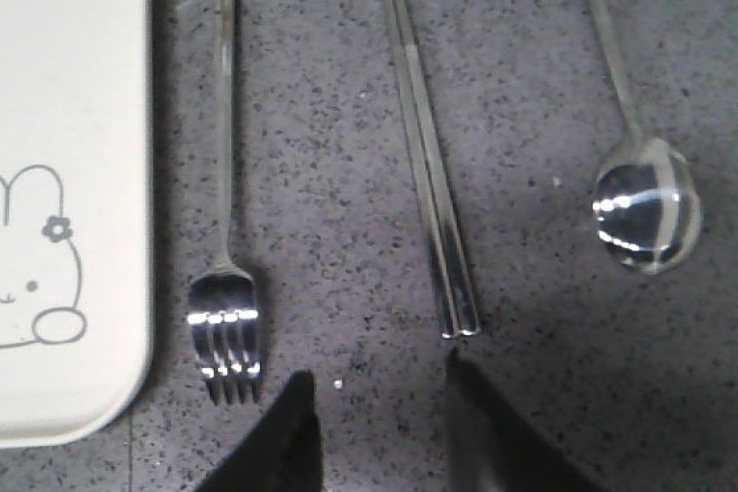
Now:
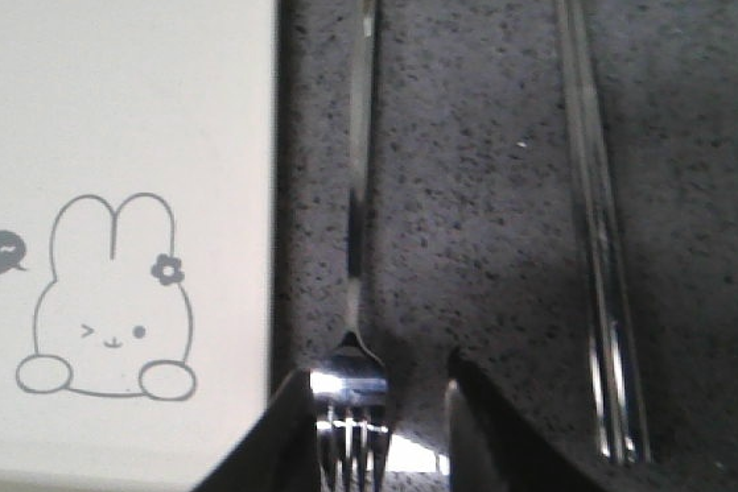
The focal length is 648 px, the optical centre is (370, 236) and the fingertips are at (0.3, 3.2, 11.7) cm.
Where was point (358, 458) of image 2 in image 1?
[237, 370]
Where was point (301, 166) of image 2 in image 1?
[177, 130]
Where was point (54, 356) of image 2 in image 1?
out of view
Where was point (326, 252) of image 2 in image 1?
[201, 200]
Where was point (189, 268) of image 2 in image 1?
[77, 225]
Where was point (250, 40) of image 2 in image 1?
[128, 31]
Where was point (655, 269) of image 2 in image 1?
[475, 182]
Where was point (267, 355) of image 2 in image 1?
[151, 293]
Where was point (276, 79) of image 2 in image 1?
[150, 64]
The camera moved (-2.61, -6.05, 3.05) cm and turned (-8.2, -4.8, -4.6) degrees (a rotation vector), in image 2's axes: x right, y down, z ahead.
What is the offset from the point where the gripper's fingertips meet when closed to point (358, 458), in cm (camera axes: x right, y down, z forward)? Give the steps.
In image 1: (237, 370)
Lens distortion: small
Without the rotation = (237, 370) rotated by (8.2, 4.8, 4.6) degrees = (288, 266)
Parallax in y = 266 − 458 = -192 px
Pixels from centre = 266 − 236 = 30 px
Depth = (focal length × move down − pixels from centre × move ahead) ÷ parallax = (648 × (-6.05) − 30 × 3.05) ÷ (-192) = (-3920.4 − 91.5) ÷ (-192) = -4011.9 ÷ (-192) = 20.9 cm
Right of the camera = (x − centre x) × depth ÷ focal length = (358 − 370) × 20.9 ÷ 648 = -0.4 cm
Down from the camera = (y − centre y) × depth ÷ focal length = (458 − 236) × 20.9 ÷ 648 = 7.2 cm
Offset = (right, down, depth) − fingertips = (-0.4, 7.2, 20.9) − (0.3, 3.2, 11.7) = (-0.7, 4.0, 9.2) cm
Between the fingers? no
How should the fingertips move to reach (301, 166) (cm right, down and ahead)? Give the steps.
In image 1: (177, 130)
Lens distortion: small
Without the rotation = (177, 130) rotated by (8.2, 4.8, 4.6) degrees = (242, 22)
Parallax in y = 22 − 166 = -144 px
Pixels from centre = 22 − 236 = -214 px
Depth = (focal length × move down − pixels from centre × move ahead) ÷ parallax = (648 × (-6.05) − (-214) × 3.05) ÷ (-144) = (-3920.4 − (-652.7)) ÷ (-144) = -3267.7 ÷ (-144) = 22.7 cm
Right of the camera = (x − centre x) × depth ÷ focal length = (301 − 370) × 22.7 ÷ 648 = -2.4 cm
Down from the camera = (y − centre y) × depth ÷ focal length = (166 − 236) × 22.7 ÷ 648 = -2.5 cm
Offset = (right, down, depth) − fingertips = (-2.4, -2.5, 22.7) − (0.3, 3.2, 11.7) = (-2.7, -5.7, 11.0) cm
Between the fingers? no
